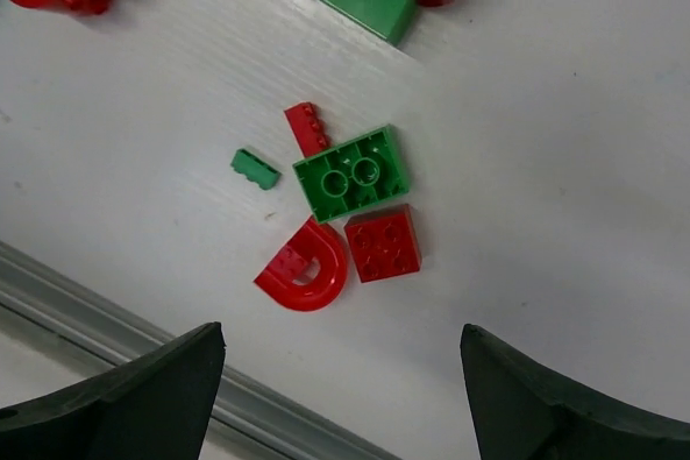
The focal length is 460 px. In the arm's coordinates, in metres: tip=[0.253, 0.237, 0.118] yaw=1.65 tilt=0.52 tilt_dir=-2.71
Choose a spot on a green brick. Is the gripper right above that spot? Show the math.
Green brick: pixel (362, 174)
Going straight down, the gripper lands at: (381, 251)
Gap right in the image ≈ -0.010 m
Gap up in the image ≈ 0.037 m
Image right, in the arm's axes = (cos(yaw), sin(yaw)) = (cos(1.65), sin(1.65)) = (-0.079, 0.997)
Image up, in the arm's axes = (-sin(yaw), cos(yaw)) = (-0.997, -0.079)
Move = gap right * image right + gap up * image up = -0.010 * (-0.079, 0.997) + 0.037 * (-0.997, -0.079) = (-0.036, -0.013) m
Goal = tip + move = (0.253, 0.237) + (-0.036, -0.013) = (0.217, 0.224) m
Distance to move = sqrt((-0.036)^2 + (-0.013)^2) = 0.038 m
Lined up (within 0.02 m)? 0.038 >= 0.02, so no
